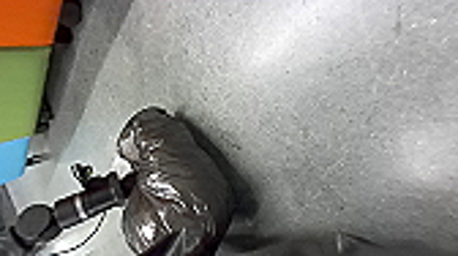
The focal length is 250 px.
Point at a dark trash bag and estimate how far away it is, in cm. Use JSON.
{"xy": [178, 213], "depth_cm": 41.1}
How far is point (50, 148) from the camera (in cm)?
132.9
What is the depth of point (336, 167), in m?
0.388
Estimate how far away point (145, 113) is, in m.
0.502
